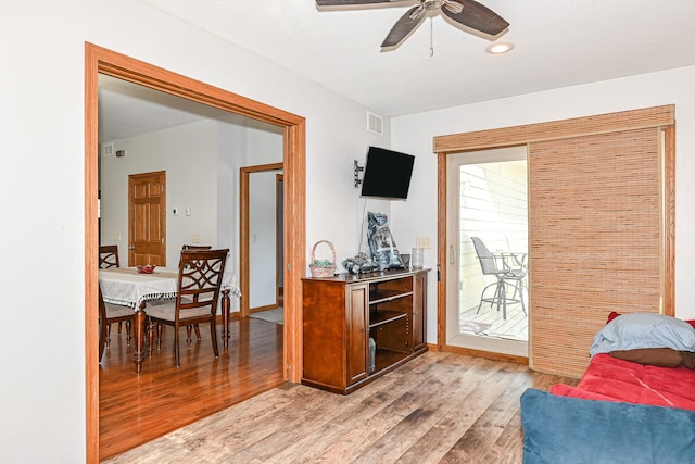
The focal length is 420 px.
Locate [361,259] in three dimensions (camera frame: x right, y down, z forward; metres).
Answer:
(0.13, 0.25, 3.95)

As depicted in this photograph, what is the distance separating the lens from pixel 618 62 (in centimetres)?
319

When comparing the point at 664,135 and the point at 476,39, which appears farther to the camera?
the point at 664,135

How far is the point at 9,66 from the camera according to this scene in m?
1.86

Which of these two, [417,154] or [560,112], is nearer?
[560,112]

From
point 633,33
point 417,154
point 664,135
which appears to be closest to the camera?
point 633,33

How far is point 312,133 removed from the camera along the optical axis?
3619mm

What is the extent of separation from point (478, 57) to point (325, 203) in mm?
1687

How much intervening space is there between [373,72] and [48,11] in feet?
7.05

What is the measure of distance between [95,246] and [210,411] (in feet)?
4.68

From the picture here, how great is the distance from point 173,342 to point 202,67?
323 centimetres

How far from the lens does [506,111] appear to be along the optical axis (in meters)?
4.04

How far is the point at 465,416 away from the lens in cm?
286

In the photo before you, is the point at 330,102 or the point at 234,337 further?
the point at 234,337

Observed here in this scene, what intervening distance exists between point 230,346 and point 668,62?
183 inches

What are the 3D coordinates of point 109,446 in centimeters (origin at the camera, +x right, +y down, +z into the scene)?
(-137, 123, 243)

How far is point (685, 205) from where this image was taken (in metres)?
3.27

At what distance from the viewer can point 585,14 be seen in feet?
8.14

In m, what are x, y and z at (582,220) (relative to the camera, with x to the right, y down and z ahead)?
(2.02, -0.10, 3.65)

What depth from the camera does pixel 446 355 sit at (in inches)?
169

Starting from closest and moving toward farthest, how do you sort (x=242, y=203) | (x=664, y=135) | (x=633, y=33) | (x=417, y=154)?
(x=633, y=33) < (x=664, y=135) < (x=417, y=154) < (x=242, y=203)

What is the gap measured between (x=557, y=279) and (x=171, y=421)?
3273 millimetres

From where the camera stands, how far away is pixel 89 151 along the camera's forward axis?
6.99 ft
